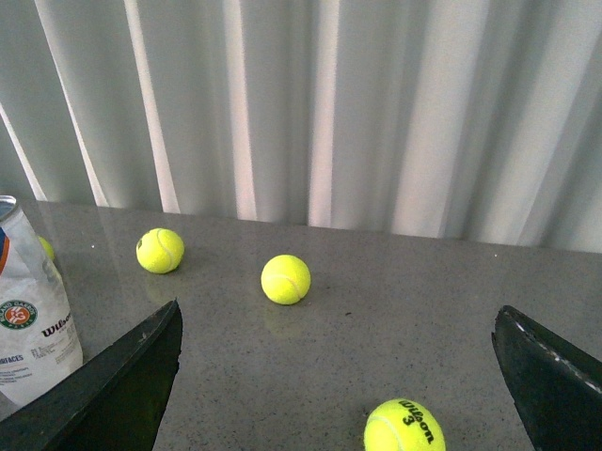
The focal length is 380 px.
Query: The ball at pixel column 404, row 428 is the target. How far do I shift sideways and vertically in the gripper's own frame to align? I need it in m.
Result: It's 0.07 m right and 0.21 m down in the gripper's frame.
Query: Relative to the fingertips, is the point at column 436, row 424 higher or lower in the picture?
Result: In the picture, the point at column 436, row 424 appears lower than the fingertips.
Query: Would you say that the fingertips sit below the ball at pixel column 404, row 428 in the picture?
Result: No.
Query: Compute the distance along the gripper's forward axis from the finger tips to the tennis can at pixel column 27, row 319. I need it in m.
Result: Roughly 0.15 m ahead of the tips.
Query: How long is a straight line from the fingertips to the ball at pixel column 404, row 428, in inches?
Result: 10 in in a straight line.
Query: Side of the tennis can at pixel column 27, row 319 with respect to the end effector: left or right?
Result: The answer is left.
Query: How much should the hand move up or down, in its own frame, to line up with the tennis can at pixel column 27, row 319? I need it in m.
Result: You'd move 0.15 m down.
